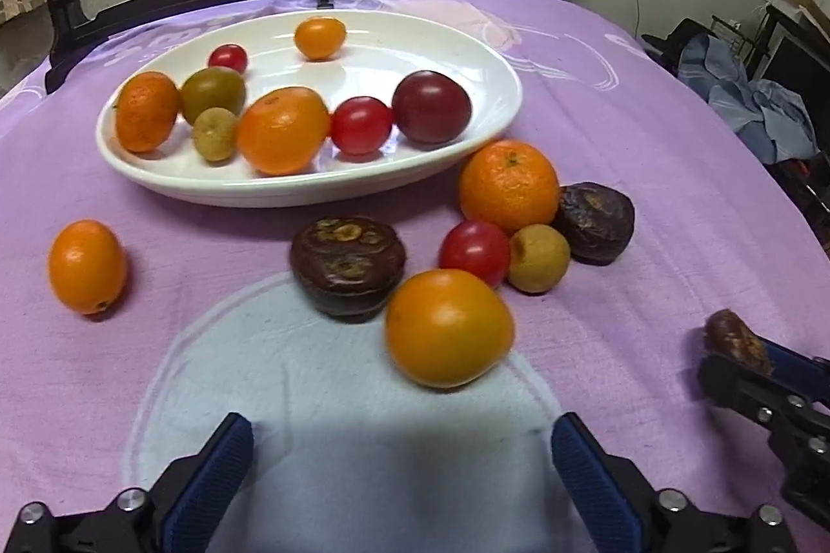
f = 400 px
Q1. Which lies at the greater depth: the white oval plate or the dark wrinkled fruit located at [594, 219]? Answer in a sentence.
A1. Depth comparison of the white oval plate and the dark wrinkled fruit located at [594, 219]: the farther is the white oval plate.

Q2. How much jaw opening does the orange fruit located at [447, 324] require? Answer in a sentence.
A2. The orange fruit located at [447, 324] measures 37 mm across.

